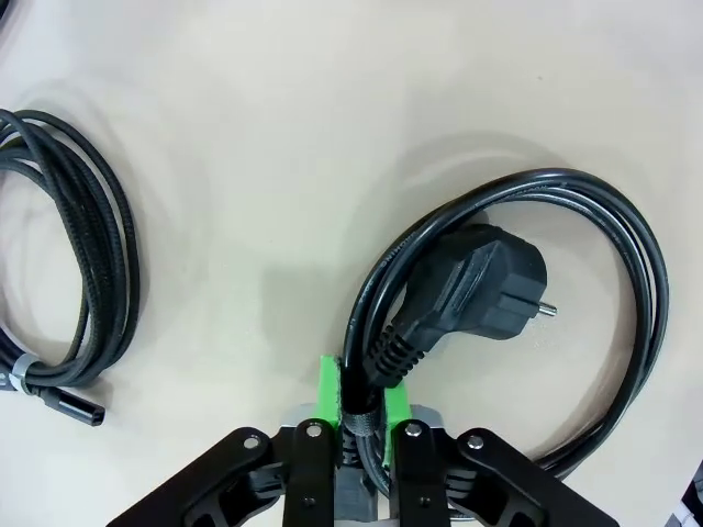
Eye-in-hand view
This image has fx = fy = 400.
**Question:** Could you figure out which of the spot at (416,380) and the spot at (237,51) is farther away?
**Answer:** The spot at (416,380).

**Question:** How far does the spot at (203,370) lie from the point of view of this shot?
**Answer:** 16.3 cm.

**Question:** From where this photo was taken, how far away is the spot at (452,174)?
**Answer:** 13.9 cm.

